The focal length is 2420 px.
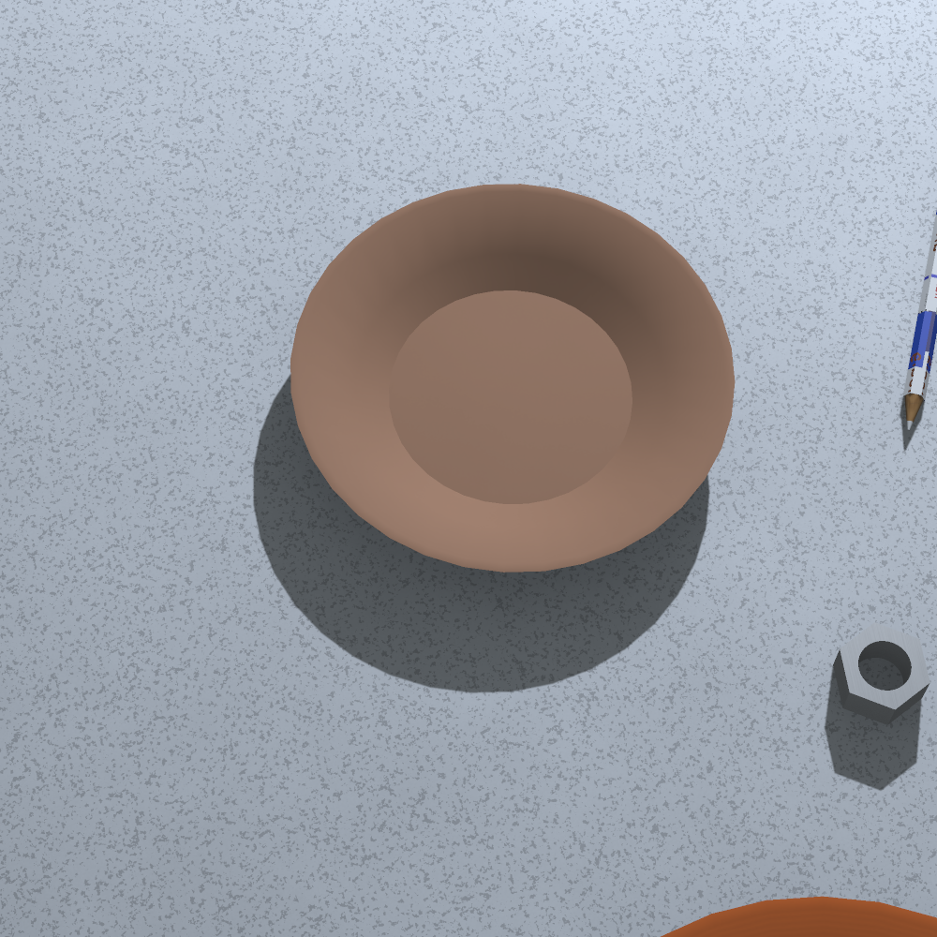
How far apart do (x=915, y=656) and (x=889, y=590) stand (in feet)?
0.104

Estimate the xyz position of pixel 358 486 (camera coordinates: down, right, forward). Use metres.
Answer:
(0.006, -0.035, 0.772)

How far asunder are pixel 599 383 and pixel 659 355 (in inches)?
0.87

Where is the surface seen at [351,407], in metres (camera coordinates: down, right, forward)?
(-0.020, -0.038, 0.793)

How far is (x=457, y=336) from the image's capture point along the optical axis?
32.06 inches

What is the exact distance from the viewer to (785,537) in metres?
0.788

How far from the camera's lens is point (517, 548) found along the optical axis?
0.765 meters

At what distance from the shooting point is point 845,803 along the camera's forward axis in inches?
29.41

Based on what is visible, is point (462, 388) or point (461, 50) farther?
point (461, 50)

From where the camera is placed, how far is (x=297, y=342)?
2.600 ft

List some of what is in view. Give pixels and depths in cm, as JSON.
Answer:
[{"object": "plate", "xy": [512, 378], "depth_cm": 80.8}]

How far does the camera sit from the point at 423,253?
0.818 metres

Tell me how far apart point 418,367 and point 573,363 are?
0.052 meters

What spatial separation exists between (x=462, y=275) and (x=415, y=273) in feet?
0.054

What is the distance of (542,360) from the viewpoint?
81.1cm

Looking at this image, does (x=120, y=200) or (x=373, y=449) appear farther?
(x=120, y=200)

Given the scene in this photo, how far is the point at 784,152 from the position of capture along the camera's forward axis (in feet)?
2.810

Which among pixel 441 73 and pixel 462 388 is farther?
pixel 441 73
